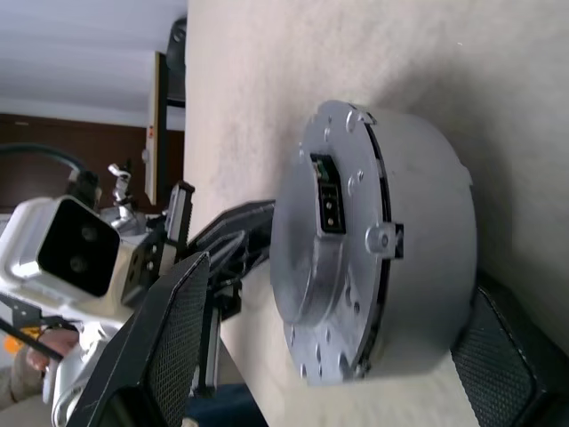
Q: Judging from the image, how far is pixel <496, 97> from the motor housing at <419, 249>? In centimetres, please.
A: 4.5
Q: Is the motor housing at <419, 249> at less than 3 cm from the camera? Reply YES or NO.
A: NO
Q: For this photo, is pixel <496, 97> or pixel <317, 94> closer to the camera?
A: pixel <496, 97>
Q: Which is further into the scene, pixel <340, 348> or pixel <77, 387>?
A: pixel <77, 387>
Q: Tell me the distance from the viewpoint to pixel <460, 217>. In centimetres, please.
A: 7.9
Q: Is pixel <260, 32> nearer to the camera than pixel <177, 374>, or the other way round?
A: pixel <177, 374>
